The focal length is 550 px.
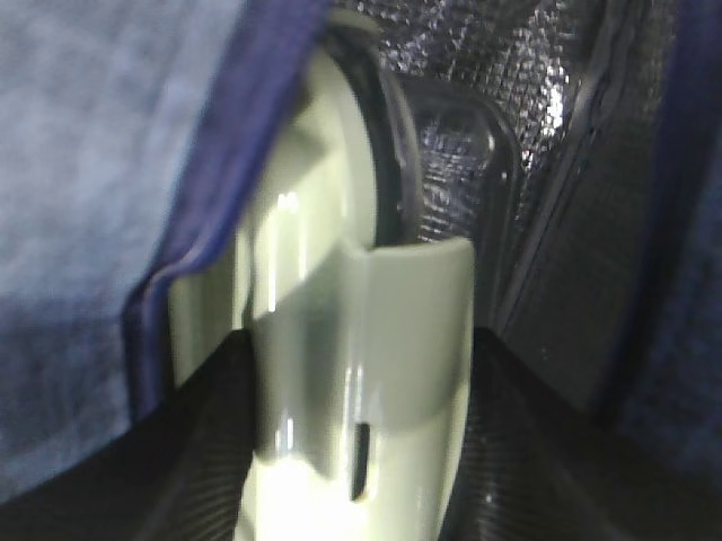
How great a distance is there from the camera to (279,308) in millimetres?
101

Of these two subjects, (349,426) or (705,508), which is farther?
(349,426)

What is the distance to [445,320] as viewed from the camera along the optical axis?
0.098 metres

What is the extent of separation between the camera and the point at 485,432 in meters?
0.101

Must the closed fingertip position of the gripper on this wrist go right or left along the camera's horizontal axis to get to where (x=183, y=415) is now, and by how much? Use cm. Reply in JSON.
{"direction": "left", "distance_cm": 2.6}

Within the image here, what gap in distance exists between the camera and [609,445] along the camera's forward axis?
0.251 ft

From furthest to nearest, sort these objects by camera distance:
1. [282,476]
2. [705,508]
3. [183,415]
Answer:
[282,476] → [183,415] → [705,508]

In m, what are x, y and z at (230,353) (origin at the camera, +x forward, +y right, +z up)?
(0.102, -0.025, -0.019)

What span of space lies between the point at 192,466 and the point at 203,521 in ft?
0.039

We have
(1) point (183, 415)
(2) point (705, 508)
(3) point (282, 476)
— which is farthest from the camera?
(3) point (282, 476)

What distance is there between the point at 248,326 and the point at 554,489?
0.067 meters

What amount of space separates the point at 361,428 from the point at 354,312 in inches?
0.87

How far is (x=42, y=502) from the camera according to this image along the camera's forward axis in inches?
2.46

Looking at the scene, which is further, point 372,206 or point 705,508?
point 372,206

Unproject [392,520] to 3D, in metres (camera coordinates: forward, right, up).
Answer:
(0.105, 0.005, -0.051)

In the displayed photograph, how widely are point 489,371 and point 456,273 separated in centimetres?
1.9

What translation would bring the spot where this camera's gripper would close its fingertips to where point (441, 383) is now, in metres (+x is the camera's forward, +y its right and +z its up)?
(-0.020, 0.015, 0.001)

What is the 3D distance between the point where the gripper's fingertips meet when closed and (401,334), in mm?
30

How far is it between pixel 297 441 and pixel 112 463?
41 millimetres

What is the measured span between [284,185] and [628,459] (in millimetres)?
65

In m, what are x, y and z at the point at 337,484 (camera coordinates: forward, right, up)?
(0.103, -0.005, -0.043)

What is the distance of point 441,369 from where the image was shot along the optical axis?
0.328ft

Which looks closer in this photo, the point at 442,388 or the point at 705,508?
the point at 705,508

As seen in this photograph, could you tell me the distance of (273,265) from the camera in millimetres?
99

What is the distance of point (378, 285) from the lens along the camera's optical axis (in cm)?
9.2

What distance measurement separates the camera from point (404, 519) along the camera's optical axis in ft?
0.349
